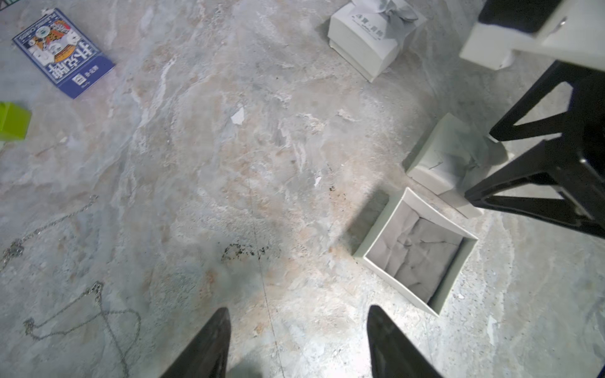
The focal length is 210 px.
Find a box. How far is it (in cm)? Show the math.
Position in the image: (408, 197)
Edges: (392, 286), (443, 216)
Size in the image = √((443 - 392)² + (286 - 216)²) = 87 px
Physical size ≈ 7.9 cm
Distance = focal length · physical size / size in the image = 210 · 7.9 / 87 = 19.1 cm
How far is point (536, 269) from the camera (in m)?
0.205
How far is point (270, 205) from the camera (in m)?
0.216
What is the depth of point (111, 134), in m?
0.232
